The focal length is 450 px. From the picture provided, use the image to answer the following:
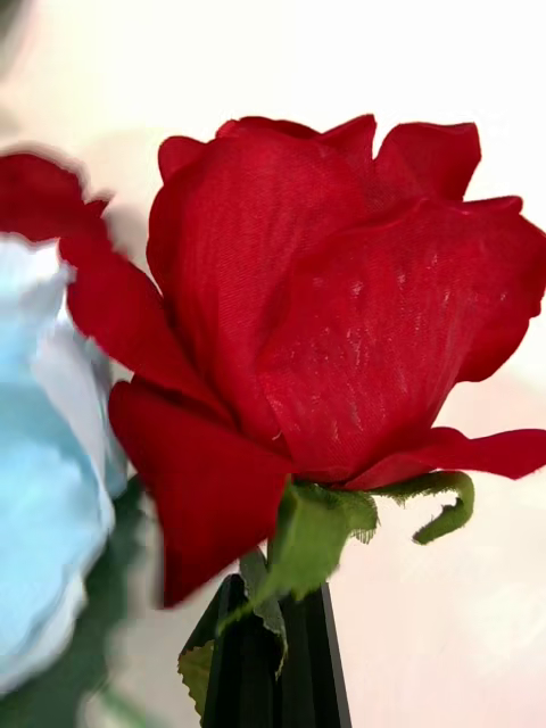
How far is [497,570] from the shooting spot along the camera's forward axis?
16.0 centimetres

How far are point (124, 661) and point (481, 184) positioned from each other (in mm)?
254

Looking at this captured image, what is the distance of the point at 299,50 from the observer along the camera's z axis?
7.51 inches

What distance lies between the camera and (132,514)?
0.673 ft

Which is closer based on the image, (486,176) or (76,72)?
(486,176)

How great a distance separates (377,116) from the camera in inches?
7.09

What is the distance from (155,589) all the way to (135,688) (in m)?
0.05

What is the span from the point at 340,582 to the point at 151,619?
0.292 feet

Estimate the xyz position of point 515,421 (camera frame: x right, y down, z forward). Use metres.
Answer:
(0.090, 0.020, 0.160)

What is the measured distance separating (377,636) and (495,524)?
0.206 feet

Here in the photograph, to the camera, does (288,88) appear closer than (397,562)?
No

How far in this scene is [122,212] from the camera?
8.41 inches

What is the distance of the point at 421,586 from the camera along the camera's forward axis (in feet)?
0.55

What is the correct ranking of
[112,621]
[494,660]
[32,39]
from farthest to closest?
[32,39], [112,621], [494,660]

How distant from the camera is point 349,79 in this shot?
18.4 cm

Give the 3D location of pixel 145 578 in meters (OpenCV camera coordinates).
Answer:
(-0.056, 0.097, 0.202)

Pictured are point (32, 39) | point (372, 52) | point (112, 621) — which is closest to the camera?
point (372, 52)

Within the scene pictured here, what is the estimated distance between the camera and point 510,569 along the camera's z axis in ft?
0.52

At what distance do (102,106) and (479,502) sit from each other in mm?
246

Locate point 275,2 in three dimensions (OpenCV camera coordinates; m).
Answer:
(0.004, -0.160, 0.195)

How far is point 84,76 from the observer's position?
0.735 feet

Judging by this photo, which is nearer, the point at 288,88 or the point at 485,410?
the point at 485,410

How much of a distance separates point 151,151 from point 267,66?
65 millimetres
